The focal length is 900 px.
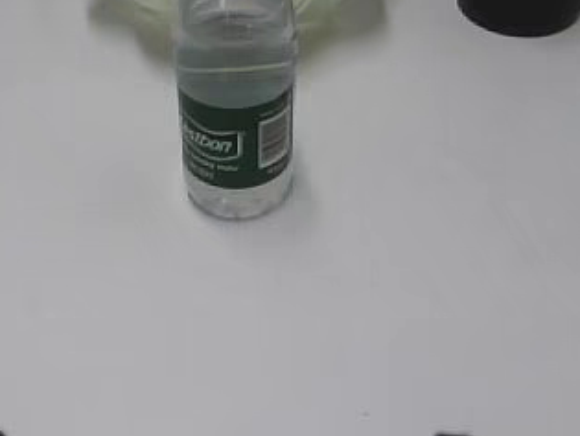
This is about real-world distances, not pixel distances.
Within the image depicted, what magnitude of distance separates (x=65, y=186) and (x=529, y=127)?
0.265 metres

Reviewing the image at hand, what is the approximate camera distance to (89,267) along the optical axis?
17.91 inches

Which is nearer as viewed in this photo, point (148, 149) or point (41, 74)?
point (148, 149)

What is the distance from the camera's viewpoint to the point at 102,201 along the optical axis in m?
0.488

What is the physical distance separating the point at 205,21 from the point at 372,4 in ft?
0.805

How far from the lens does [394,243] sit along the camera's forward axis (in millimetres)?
474

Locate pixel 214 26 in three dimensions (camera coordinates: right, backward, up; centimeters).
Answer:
(-3.3, -40.0, 8.4)

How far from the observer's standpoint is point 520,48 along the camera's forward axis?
59.0 cm

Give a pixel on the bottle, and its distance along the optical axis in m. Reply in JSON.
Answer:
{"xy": [234, 68], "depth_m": 0.411}

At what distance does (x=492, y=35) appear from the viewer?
59.9cm

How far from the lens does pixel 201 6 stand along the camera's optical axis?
401 mm

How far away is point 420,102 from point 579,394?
8.17 inches

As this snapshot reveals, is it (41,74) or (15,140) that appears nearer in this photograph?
(15,140)

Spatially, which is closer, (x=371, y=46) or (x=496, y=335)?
(x=496, y=335)

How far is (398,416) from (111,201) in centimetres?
19.4

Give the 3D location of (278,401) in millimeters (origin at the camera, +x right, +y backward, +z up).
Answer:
(-5, -405, -83)

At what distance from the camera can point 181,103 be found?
0.438 m

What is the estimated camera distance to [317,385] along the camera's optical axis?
1.351 feet
